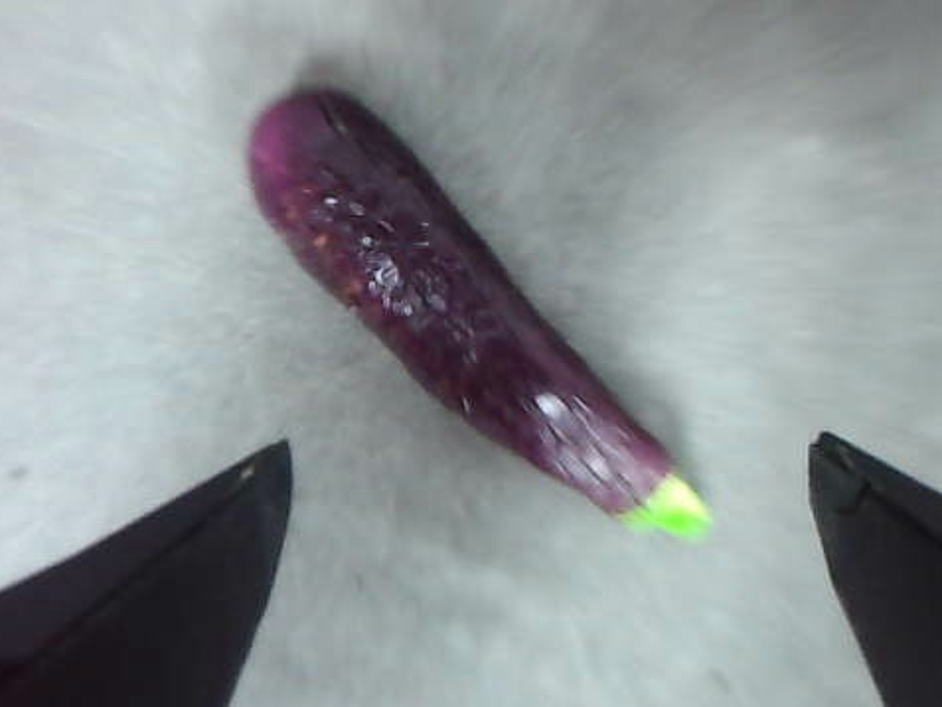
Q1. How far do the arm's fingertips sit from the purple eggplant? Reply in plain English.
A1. The straight-line distance between the gripper tips and the purple eggplant is 116 mm.

